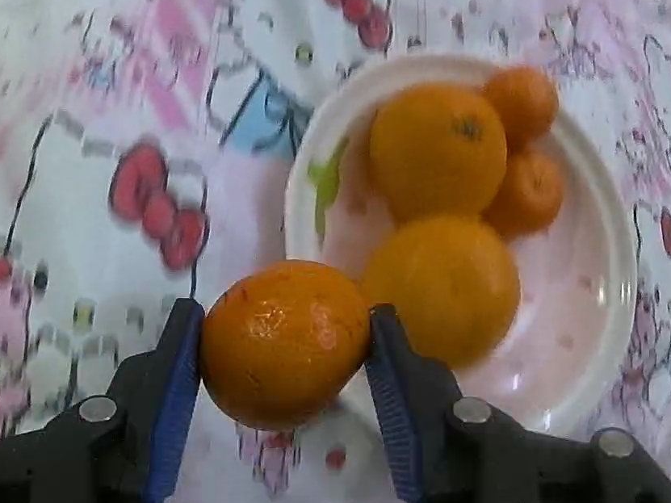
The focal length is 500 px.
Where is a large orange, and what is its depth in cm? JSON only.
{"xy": [286, 337], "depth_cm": 10.0}
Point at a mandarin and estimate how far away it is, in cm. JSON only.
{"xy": [438, 151], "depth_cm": 18.9}
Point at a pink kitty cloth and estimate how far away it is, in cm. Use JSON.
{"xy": [93, 45], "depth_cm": 18.0}
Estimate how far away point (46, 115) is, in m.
0.168
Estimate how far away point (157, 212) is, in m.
0.176
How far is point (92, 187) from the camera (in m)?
0.166
